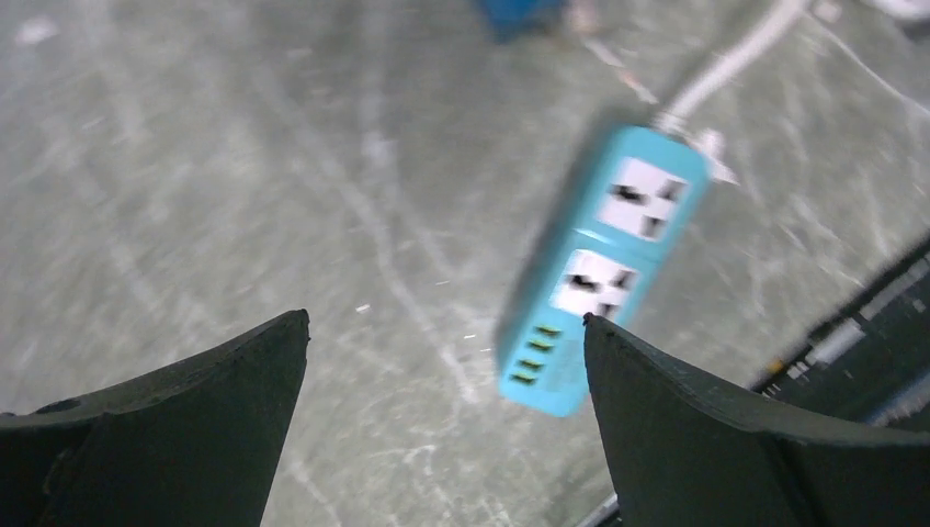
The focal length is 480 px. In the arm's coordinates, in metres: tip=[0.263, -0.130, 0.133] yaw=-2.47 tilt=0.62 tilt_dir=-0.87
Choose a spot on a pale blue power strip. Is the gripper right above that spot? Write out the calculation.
Pale blue power strip: at (611, 235)
Going straight down, the gripper lands at: (459, 238)
Error right in the picture ≈ 0.076 m
Error up in the picture ≈ 0.009 m
Picture right, in the arm's axes = (cos(yaw), sin(yaw)) = (cos(-2.47), sin(-2.47)) = (-0.783, -0.622)
Picture up, in the arm's axes = (-sin(yaw), cos(yaw)) = (0.622, -0.783)
Move = error right × picture right + error up × picture up = 0.076 × (-0.783, -0.622) + 0.009 × (0.622, -0.783) = (-0.054, -0.054) m
New position = tip + move = (0.263, -0.130) + (-0.054, -0.054) = (0.209, -0.184) m
Distance to move = √((-0.054)² + (-0.054)²) = 0.076 m
Lined up (within 0.02 m)? 0.076 ≥ 0.02, so no
